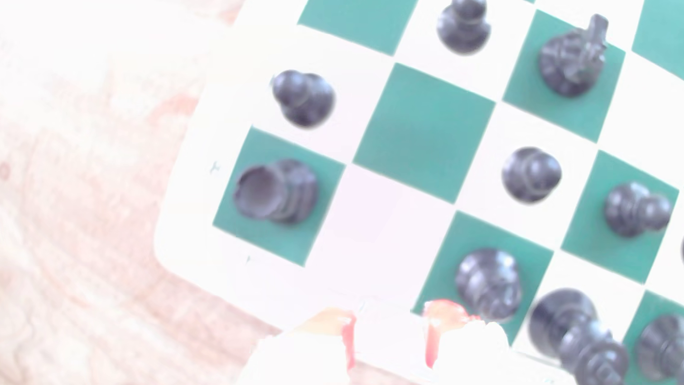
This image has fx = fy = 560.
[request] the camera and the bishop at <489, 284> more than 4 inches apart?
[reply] yes
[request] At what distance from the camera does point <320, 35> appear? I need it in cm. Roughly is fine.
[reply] I'd say 18 centimeters.
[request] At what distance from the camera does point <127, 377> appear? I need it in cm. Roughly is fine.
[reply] Depth: 20 centimeters.
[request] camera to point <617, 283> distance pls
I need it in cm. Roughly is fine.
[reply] Depth: 17 centimeters.
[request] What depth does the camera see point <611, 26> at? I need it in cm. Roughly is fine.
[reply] I'd say 16 centimeters.
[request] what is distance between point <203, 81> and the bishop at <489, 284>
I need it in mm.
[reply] My estimate is 116 millimeters.
